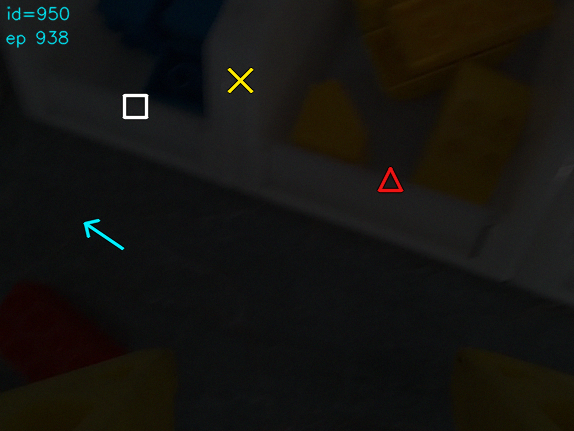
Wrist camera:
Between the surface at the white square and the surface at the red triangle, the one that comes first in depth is the surface at the red triangle.
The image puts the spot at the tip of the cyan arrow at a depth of 25.7cm.
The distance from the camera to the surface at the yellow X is 17.2cm.
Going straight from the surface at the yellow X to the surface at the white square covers 6.5cm.
